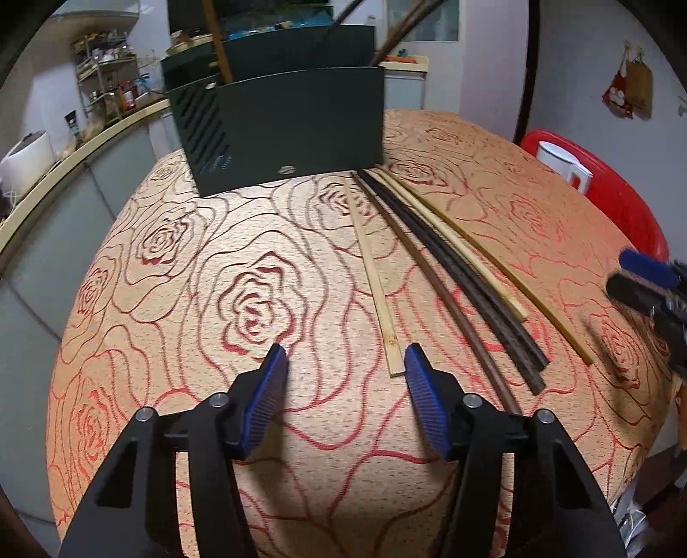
pixel 524,323 depth (cm): 13.5
pixel 183,228 camera range (cm): 21.2
true distance pixel 524,323 to pixel 332,207 (cm): 17.1
nearer of pixel 369,288 and pixel 339,389: pixel 339,389
distance from pixel 183,228 to pixel 339,389 (cm): 20.3
depth reading for pixel 332,207 (cm): 21.6
